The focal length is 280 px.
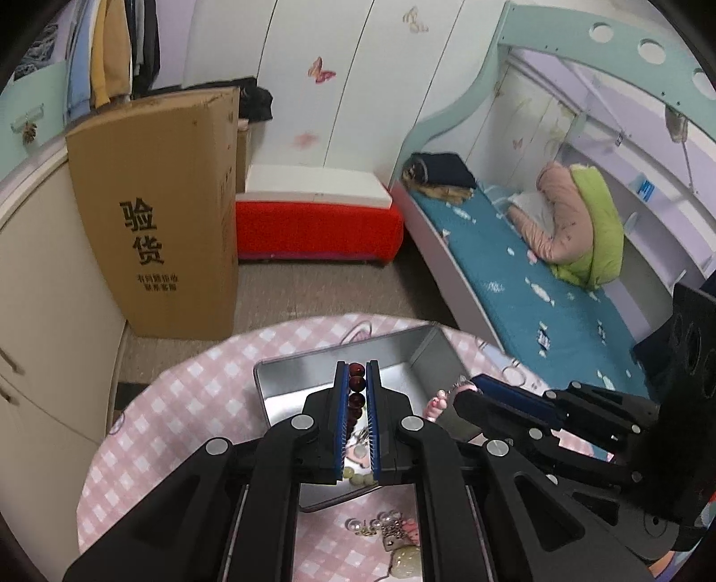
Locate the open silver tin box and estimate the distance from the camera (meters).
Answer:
[416, 354], 0.245 meters

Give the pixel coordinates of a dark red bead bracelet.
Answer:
(357, 384)

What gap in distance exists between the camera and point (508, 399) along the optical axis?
12.7 cm

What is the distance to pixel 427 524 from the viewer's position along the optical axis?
44 mm

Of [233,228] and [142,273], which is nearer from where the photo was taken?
[142,273]

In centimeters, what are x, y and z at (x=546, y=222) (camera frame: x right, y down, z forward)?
(95.7, -40.0, 114.6)

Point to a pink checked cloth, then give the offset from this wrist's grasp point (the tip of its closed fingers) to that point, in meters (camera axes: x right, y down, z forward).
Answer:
(179,403), offset (-0.149, 0.051, 0.052)

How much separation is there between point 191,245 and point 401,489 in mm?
750

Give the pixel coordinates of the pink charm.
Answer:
[436,405]

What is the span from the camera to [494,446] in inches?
2.55

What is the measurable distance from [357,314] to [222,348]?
0.461 feet

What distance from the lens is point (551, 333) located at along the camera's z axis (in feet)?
2.68

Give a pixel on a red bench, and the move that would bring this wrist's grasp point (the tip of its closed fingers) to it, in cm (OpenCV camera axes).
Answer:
(313, 224), offset (-19.3, -35.6, 100.6)

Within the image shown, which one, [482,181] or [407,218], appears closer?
[407,218]

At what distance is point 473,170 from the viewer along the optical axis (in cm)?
145.8

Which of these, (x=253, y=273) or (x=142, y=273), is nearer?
(x=142, y=273)

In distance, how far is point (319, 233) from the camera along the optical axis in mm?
1180

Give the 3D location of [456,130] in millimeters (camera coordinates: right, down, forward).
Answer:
(526, -925, 1236)

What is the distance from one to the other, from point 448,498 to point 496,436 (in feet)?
0.26

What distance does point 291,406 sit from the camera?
208 millimetres

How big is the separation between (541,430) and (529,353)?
761 millimetres

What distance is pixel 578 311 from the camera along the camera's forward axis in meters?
0.98

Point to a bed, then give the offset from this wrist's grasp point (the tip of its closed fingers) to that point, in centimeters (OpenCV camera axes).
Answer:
[537,291], offset (72.9, -7.0, 83.6)
